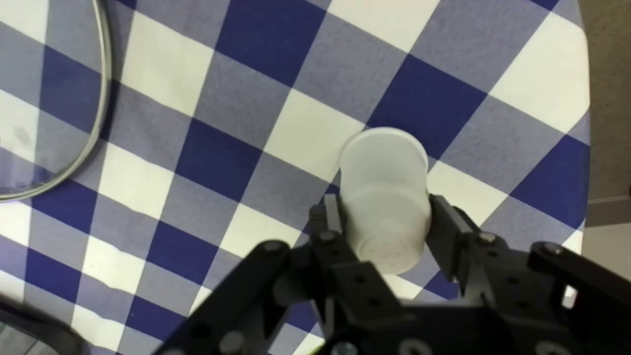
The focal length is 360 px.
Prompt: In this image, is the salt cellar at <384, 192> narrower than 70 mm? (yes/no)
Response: Yes.

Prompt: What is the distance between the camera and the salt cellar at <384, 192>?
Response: Around 15.1 cm.

